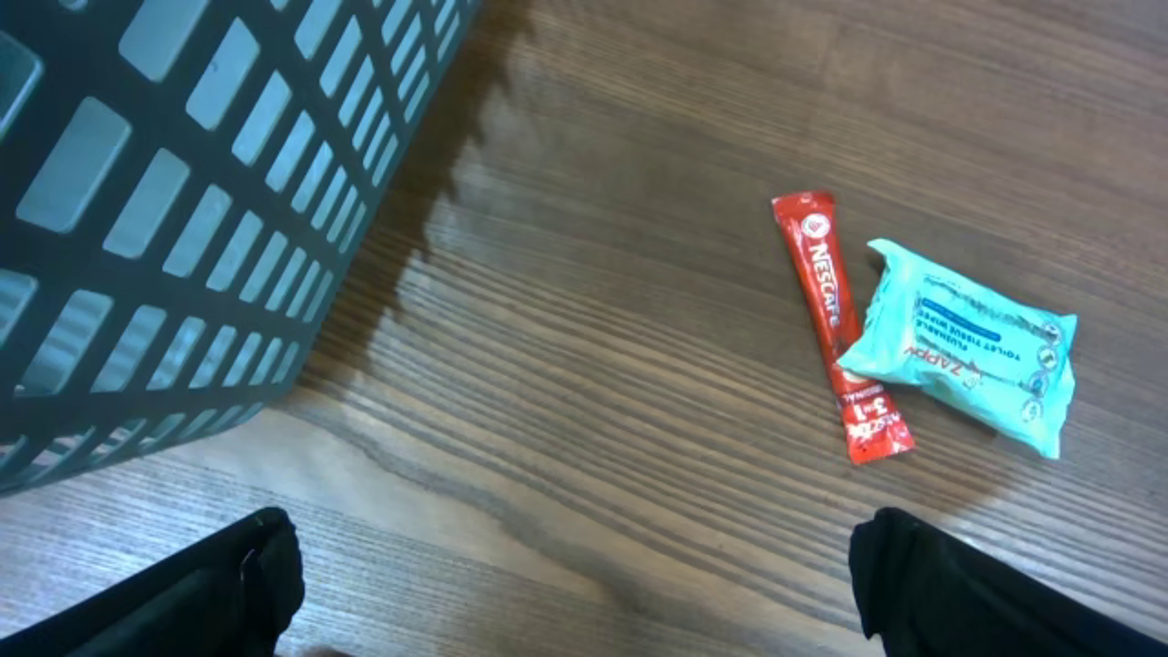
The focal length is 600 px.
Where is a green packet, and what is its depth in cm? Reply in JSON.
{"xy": [955, 340], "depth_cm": 30.6}
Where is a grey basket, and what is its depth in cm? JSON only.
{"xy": [208, 117], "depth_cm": 14.9}
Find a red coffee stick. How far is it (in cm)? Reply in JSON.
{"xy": [805, 210], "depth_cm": 33.6}
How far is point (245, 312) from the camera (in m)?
0.218
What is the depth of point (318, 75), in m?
0.191
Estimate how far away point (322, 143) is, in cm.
21.7
